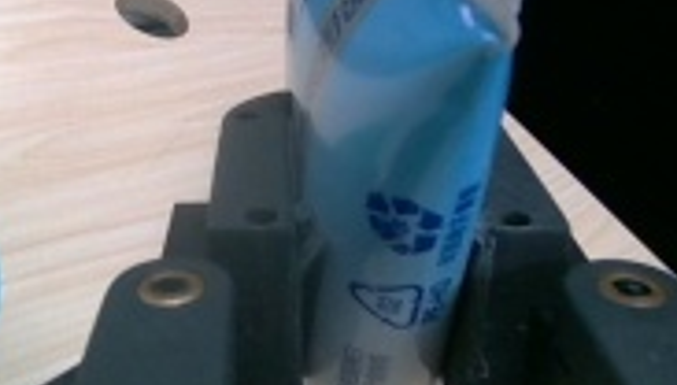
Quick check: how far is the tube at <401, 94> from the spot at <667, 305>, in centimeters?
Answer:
About 2.9cm
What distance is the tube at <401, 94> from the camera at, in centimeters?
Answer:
About 7.1cm
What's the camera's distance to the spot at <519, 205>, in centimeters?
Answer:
About 8.6cm
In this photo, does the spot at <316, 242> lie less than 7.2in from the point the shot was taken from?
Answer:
Yes
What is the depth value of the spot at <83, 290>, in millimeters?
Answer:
About 342mm
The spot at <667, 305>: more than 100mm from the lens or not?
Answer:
No
